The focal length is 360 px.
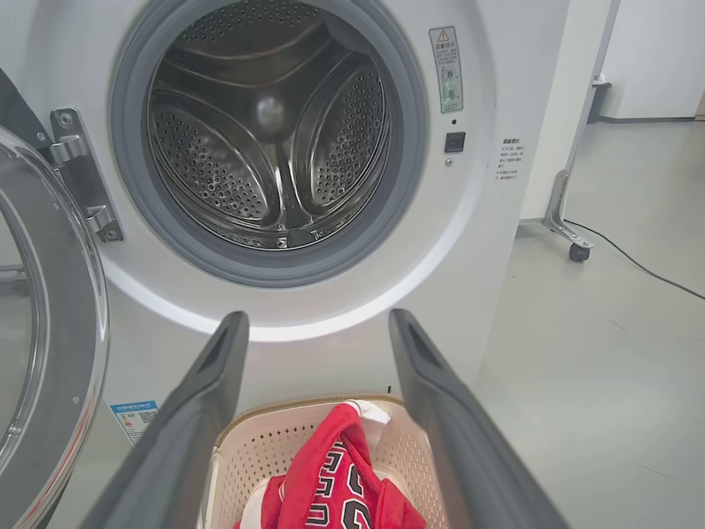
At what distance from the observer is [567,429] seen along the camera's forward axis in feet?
2.225

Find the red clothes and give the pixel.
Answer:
(335,477)

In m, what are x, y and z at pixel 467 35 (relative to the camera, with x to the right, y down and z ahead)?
(0.102, -0.205, 0.337)

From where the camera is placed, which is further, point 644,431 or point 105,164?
point 644,431

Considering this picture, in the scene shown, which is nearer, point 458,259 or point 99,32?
point 99,32

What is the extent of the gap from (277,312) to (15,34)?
362 millimetres

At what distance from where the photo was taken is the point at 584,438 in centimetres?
66.5

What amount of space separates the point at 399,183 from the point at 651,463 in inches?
27.04

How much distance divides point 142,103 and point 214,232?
0.477 feet

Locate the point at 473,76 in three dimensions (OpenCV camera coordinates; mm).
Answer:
(113, -177, 355)

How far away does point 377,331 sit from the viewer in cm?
48.0

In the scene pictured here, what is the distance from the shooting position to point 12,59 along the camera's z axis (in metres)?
0.268

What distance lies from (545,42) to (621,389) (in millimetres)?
767

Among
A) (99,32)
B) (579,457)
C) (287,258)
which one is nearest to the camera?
(99,32)

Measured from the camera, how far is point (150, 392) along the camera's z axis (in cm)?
47.7

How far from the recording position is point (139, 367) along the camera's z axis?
1.480ft

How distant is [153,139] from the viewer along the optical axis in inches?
13.47

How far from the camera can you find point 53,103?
0.290m
